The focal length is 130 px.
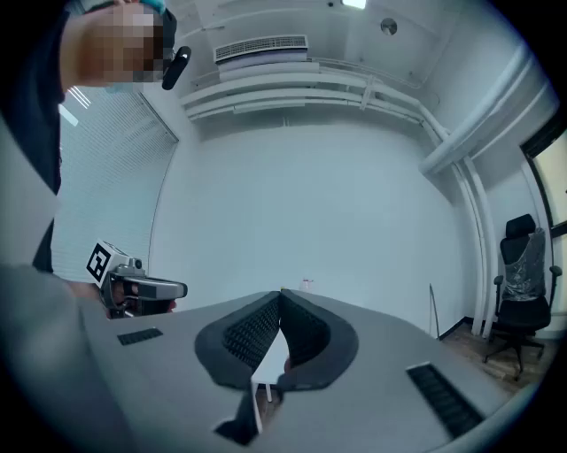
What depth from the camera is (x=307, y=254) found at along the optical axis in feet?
3.250

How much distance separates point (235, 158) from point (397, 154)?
1.898 m

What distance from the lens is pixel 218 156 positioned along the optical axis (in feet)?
4.232

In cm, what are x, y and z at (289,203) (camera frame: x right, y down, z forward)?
(4.7, -16.7, 110.3)

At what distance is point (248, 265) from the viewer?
0.982 meters

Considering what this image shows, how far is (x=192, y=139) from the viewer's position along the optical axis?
1.217 meters

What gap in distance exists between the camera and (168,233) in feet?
3.111

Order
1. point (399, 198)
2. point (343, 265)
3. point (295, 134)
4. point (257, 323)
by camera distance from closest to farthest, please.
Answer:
point (257, 323) < point (343, 265) < point (399, 198) < point (295, 134)

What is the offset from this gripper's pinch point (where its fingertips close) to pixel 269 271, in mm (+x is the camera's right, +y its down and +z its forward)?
(-97, 302, 861)

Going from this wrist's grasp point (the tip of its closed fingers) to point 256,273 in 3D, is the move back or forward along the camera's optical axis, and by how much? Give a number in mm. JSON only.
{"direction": "forward", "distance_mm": 858}

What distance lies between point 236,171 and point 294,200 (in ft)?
2.108

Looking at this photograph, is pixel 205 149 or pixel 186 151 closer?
pixel 186 151

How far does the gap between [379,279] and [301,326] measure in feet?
3.922

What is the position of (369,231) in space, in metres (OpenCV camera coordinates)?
(0.726, 0.063, 1.013)

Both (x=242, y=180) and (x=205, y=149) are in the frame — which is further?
(x=205, y=149)

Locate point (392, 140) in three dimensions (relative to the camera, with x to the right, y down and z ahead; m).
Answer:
(1.440, -1.105, 1.297)

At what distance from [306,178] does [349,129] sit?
967 mm

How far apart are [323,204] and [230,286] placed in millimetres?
997

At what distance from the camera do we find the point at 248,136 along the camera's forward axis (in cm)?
134.5

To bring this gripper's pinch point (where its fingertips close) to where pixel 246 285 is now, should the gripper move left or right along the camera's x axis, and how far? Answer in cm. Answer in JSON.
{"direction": "left", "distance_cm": 27.2}

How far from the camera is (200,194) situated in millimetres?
1173

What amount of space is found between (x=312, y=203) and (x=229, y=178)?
2.663 ft

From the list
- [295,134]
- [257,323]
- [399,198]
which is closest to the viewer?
[257,323]

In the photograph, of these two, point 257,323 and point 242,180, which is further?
point 242,180

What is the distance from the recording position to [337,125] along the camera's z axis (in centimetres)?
135.8

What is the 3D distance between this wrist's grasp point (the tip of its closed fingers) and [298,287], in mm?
929

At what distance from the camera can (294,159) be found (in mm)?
1225
